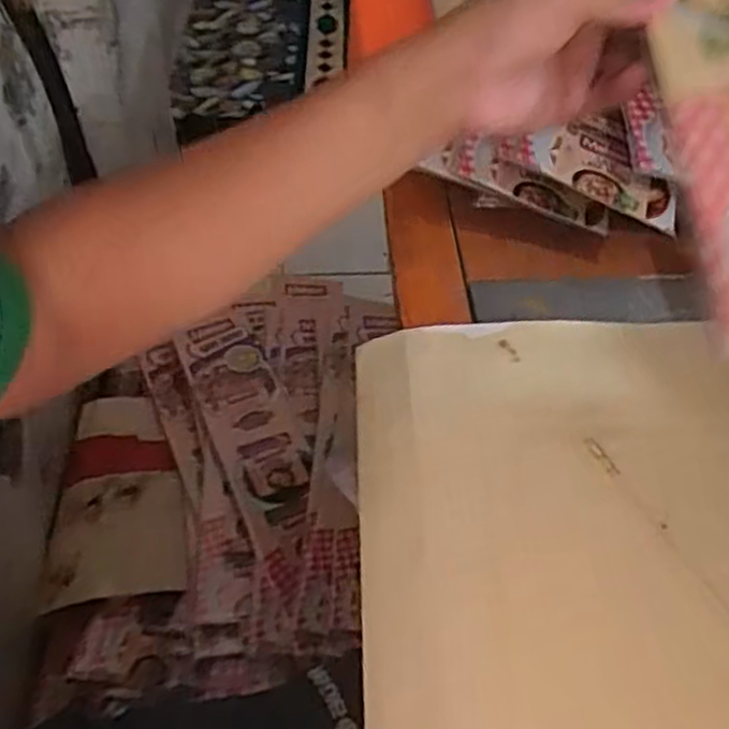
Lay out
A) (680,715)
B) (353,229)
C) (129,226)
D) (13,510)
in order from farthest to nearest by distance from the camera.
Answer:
(353,229)
(13,510)
(129,226)
(680,715)

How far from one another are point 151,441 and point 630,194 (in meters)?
0.930

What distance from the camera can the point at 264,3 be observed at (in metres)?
2.646

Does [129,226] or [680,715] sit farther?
[129,226]

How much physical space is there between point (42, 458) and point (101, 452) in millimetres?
97

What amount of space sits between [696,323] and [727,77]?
0.241 metres

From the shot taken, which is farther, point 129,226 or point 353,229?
point 353,229

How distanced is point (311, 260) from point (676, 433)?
1.270 meters

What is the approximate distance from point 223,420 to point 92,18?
636mm

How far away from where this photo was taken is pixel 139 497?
1237 mm

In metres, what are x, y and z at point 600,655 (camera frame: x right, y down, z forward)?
(0.119, 0.141, 0.404)

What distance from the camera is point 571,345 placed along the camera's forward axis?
20.70 inches

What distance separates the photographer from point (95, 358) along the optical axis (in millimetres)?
460

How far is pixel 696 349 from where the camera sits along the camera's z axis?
1.702 feet

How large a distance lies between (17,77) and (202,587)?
718mm

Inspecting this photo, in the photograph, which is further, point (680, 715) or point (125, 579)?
point (125, 579)

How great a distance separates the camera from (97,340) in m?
0.456

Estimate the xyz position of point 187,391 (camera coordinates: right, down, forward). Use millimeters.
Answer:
(-263, 31, 1292)

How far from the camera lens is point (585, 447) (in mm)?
474

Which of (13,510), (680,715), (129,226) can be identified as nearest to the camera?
(680,715)

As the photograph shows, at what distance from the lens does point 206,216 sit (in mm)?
429

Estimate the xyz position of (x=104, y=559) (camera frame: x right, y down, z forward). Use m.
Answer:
(-0.340, 0.251, 1.196)

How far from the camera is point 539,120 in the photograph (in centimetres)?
39.5
